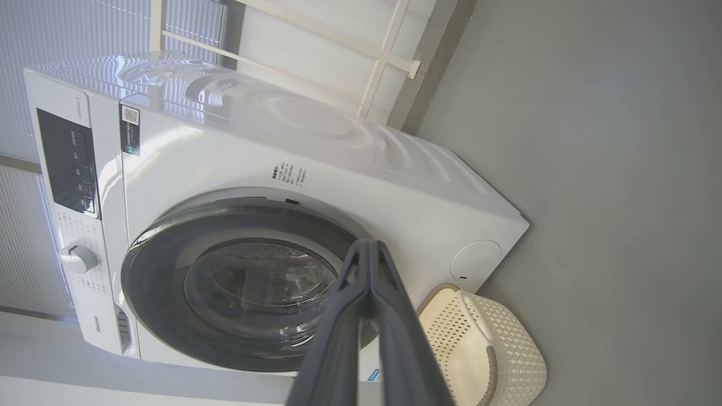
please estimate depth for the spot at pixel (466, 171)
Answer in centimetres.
62.6 cm
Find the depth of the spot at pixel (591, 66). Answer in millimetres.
470 mm
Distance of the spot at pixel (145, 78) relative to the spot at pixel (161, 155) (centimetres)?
14.2 cm
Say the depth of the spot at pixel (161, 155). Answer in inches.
14.4 in
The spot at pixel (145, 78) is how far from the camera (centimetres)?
40.5 cm
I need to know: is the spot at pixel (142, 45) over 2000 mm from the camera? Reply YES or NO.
NO
